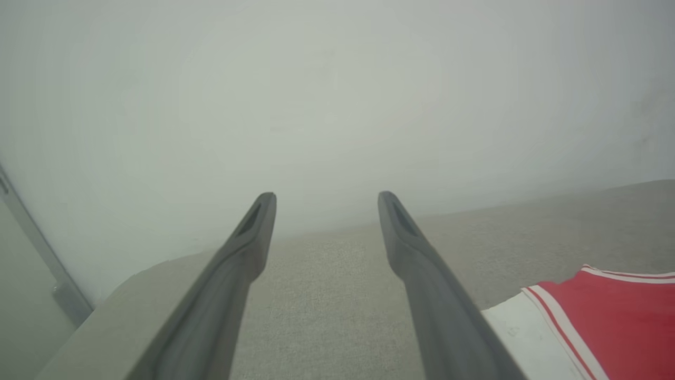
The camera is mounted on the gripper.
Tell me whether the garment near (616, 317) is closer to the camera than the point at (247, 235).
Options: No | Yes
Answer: No
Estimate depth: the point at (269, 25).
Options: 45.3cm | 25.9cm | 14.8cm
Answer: 45.3cm
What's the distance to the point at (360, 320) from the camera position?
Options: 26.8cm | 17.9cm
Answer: 26.8cm
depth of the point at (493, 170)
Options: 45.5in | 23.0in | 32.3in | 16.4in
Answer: 23.0in
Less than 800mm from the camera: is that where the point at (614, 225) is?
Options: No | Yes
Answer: Yes
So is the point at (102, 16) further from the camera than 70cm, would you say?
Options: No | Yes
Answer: No
